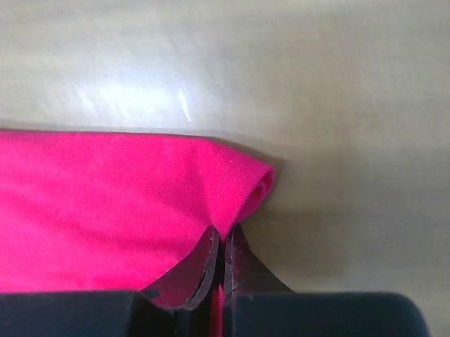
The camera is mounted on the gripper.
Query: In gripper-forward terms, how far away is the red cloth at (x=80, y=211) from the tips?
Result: That'd be 0.8 centimetres.
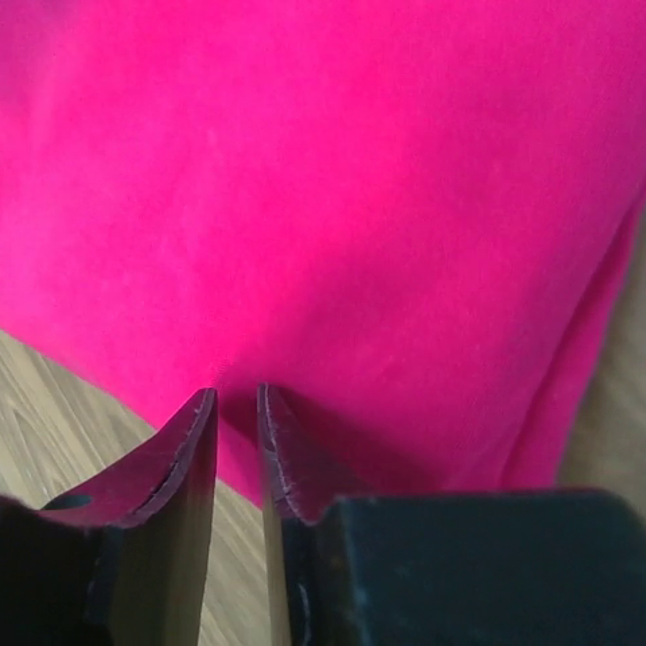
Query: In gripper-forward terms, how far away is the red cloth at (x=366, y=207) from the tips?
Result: That'd be 2.2 centimetres.
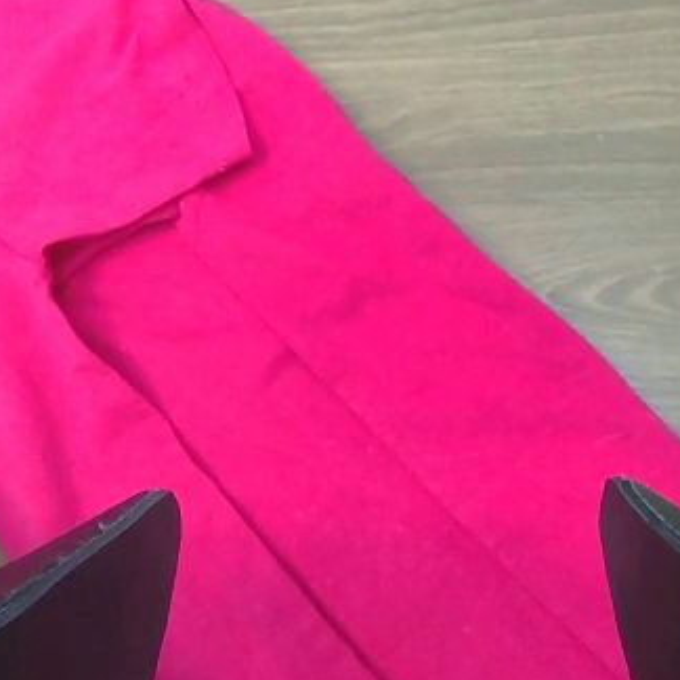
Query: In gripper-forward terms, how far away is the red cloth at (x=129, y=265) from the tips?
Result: That'd be 21.2 centimetres.
